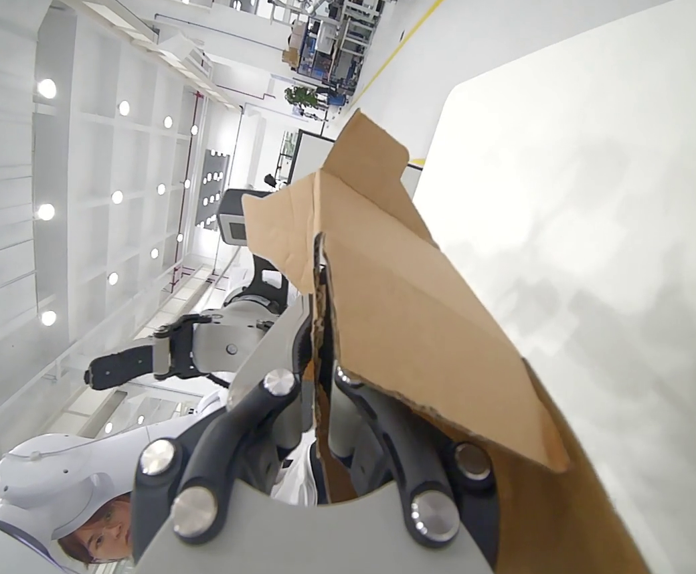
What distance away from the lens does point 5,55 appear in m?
2.809

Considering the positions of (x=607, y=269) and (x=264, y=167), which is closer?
(x=607, y=269)

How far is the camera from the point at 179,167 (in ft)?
20.270

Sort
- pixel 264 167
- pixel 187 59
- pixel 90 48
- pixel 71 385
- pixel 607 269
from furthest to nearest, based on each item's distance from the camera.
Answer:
pixel 264 167 > pixel 187 59 > pixel 71 385 > pixel 90 48 > pixel 607 269

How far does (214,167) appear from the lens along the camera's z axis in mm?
6276

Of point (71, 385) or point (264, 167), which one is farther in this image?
point (264, 167)

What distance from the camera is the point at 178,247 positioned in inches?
254.57

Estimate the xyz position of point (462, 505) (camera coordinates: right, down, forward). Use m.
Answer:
(0.024, 0.045, 0.064)

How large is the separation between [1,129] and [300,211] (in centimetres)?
515.2

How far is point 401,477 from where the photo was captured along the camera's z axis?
0.064 metres

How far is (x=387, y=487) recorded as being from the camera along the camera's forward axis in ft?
0.208

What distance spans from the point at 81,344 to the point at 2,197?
2.328 meters

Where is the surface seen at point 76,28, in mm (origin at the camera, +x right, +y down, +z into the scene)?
(-3389, -3248, 3446)

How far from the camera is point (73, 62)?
3527 millimetres

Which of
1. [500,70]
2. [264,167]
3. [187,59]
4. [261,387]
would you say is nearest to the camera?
[261,387]

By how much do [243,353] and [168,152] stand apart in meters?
7.010

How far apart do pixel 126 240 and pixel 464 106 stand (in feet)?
20.431

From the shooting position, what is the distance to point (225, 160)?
20.584 feet

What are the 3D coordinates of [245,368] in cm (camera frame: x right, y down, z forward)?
(-3.0, 2.3, 9.0)

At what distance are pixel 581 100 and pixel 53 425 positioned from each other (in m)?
6.008

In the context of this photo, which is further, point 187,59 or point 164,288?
point 164,288

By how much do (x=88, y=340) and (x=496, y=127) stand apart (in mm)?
6133

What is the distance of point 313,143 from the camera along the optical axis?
1.526 meters
